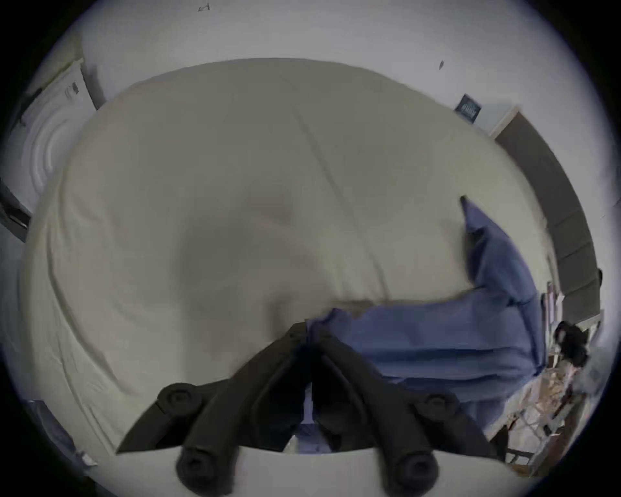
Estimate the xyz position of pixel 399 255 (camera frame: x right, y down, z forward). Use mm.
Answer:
(84, 6, 162)

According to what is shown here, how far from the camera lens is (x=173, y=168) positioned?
157 mm

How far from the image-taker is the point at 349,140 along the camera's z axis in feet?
0.700

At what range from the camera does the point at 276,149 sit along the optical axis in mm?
185

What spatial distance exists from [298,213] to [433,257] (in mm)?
150

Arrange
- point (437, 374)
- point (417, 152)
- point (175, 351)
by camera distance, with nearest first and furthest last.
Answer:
1. point (175, 351)
2. point (437, 374)
3. point (417, 152)

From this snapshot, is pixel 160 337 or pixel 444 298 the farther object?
pixel 444 298

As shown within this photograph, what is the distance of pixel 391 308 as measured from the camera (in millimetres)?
141

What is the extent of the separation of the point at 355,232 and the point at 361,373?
12.1 cm

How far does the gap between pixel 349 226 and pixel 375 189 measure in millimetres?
62

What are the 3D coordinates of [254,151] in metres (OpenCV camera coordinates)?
(-0.063, -0.108, 0.179)

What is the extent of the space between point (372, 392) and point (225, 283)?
0.119 metres

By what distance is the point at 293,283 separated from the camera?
0.136 m

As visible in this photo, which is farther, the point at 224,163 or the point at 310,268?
the point at 224,163

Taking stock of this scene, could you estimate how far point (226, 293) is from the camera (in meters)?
0.125

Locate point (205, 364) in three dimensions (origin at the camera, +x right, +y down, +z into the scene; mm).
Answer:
(-77, 84, 103)

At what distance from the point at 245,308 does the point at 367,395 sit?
0.332 feet

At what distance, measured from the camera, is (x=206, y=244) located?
135 millimetres

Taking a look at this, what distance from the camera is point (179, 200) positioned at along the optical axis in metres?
0.144

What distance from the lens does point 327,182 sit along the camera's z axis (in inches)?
6.97

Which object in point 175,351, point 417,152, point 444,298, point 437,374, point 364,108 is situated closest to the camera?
point 175,351

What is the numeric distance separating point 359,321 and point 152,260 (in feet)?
0.598

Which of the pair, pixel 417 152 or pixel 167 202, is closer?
pixel 167 202
